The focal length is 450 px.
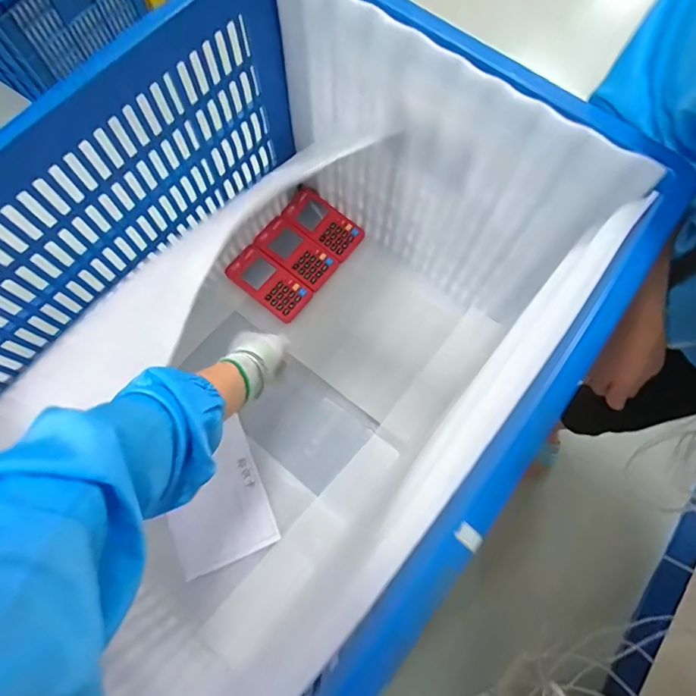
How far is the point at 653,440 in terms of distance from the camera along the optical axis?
93.5cm

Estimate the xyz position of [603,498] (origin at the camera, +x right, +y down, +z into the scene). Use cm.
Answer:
(56.6, 33.4, 98.9)

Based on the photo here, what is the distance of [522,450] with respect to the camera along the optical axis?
0.298 m

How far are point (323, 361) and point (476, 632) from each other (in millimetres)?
800

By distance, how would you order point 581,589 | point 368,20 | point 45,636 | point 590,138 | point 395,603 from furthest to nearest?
point 581,589 → point 368,20 → point 590,138 → point 395,603 → point 45,636

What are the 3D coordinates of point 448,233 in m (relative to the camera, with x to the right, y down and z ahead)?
(0.140, -0.160, 0.622)

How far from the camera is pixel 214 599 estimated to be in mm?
608

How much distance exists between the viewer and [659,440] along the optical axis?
93.5 cm

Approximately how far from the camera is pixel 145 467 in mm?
333

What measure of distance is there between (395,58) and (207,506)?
60.9 centimetres

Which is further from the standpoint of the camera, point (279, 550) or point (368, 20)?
point (279, 550)

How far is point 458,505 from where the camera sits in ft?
0.976

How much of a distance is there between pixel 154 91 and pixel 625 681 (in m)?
1.387

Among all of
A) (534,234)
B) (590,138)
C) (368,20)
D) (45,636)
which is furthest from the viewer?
(534,234)

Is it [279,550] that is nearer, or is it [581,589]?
[279,550]

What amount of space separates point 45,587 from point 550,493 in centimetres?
109.1

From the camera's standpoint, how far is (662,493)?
92.8 centimetres

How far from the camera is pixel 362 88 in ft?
1.668

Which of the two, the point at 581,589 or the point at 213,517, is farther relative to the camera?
the point at 581,589

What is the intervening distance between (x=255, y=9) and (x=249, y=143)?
15.9 cm

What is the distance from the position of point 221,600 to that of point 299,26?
0.720 metres

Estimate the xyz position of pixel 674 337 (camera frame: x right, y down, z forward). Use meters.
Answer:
(0.391, -0.012, 0.534)

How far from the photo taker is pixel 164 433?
0.357 metres
